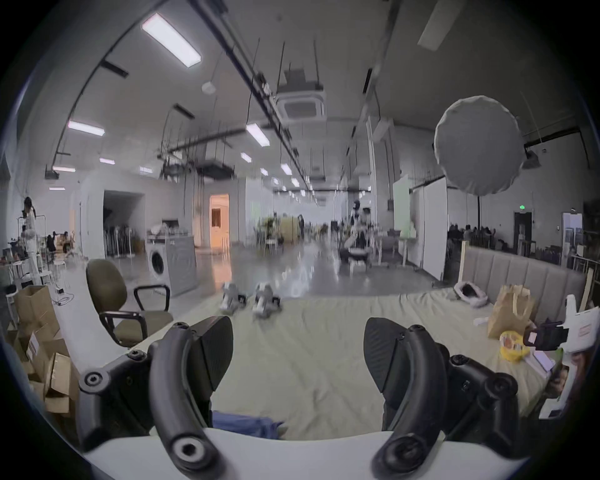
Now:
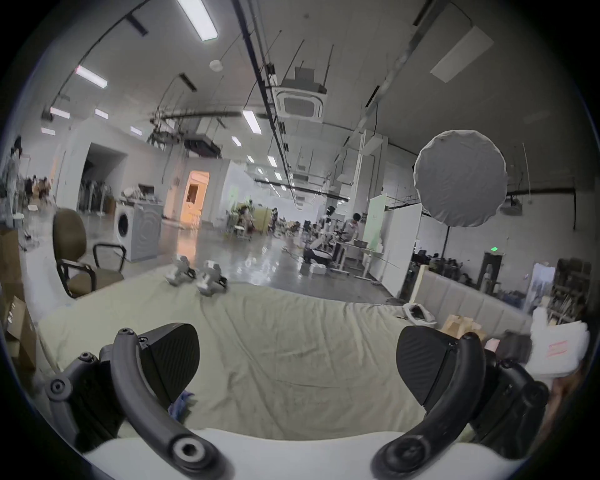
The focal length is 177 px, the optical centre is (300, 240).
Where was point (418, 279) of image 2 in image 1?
[462, 256]
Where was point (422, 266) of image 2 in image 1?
[463, 243]
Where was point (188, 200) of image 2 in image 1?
[214, 225]
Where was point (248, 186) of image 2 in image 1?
[269, 199]
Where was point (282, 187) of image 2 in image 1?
[302, 192]
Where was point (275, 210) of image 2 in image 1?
[300, 217]
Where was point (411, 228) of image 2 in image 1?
[439, 205]
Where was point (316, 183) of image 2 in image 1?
[333, 181]
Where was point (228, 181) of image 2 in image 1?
[248, 199]
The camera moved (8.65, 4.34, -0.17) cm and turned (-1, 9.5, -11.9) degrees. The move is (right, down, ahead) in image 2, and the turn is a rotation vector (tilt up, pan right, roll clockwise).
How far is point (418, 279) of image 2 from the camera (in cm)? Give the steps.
In image 1: (462, 256)
Lens distortion: too large to triangulate
Depth: about 126.4 cm
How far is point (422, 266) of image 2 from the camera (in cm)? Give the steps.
In image 1: (463, 243)
Lens distortion: too large to triangulate
Depth: about 125.3 cm
